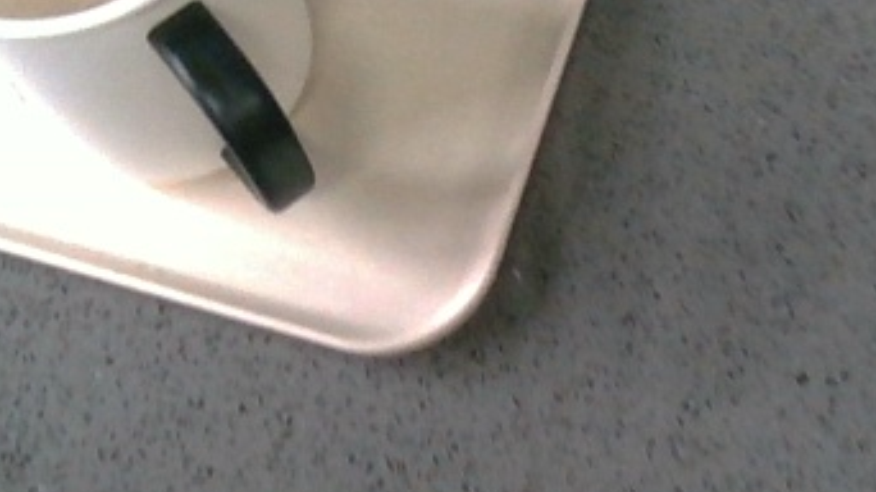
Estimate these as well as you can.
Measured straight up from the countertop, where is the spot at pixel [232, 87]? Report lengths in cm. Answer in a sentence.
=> It's 7.2 cm up.
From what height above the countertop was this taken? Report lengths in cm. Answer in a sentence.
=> The camera is at 27.4 cm.
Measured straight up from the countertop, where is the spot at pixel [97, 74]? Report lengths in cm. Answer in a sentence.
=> It's 7.4 cm up.
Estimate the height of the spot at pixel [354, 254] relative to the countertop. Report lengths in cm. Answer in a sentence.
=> It's 0.0 cm up.
